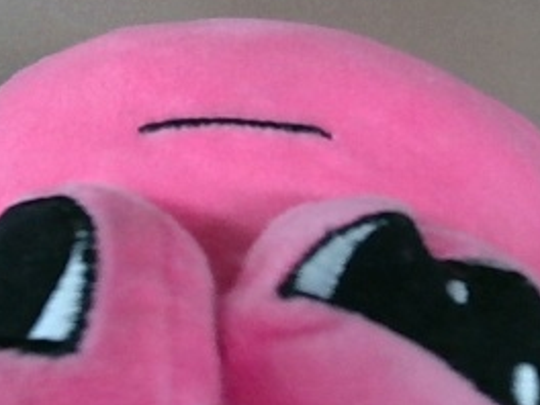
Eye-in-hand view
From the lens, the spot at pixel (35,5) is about 26.0 centimeters away.
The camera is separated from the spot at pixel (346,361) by 9.0 centimeters.
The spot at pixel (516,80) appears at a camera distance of 25.8 centimeters.
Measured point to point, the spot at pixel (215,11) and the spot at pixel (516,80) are 10.1 centimeters apart.
